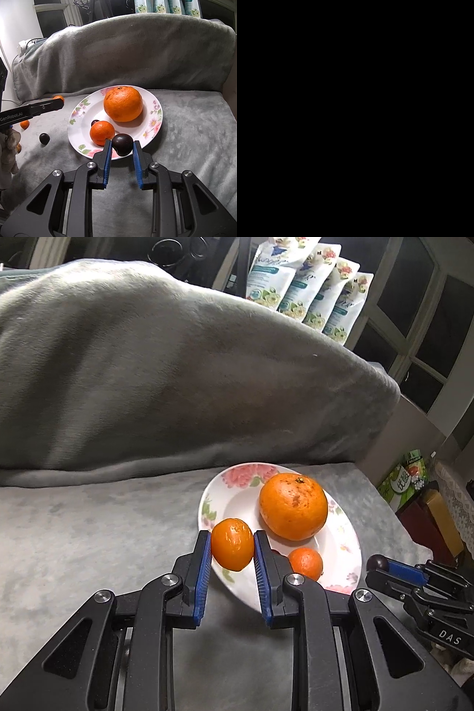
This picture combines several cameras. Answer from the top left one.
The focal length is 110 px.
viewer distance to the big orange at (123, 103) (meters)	0.178
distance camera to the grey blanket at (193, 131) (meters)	0.169
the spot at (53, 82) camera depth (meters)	0.331
